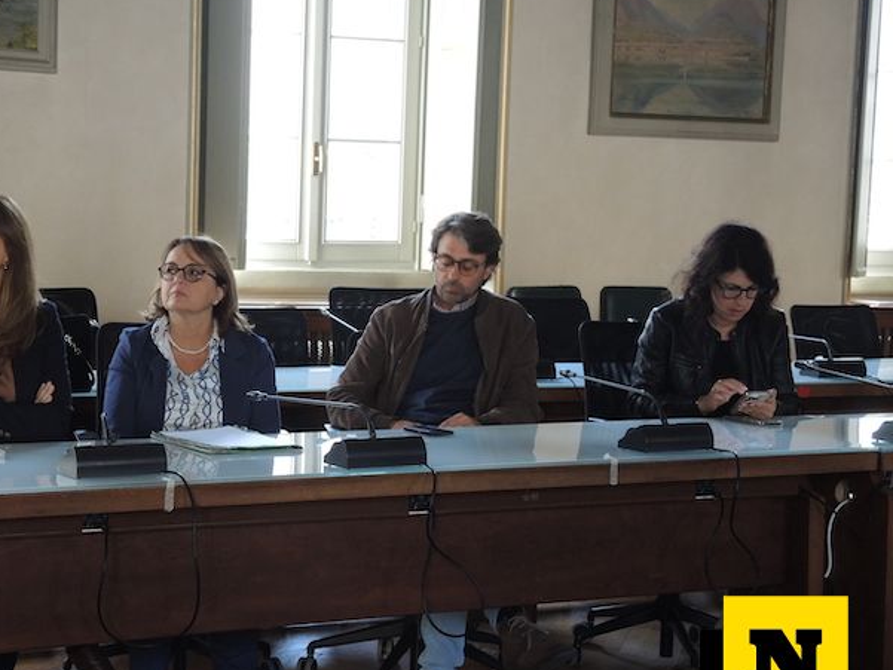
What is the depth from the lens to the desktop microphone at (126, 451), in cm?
427.7
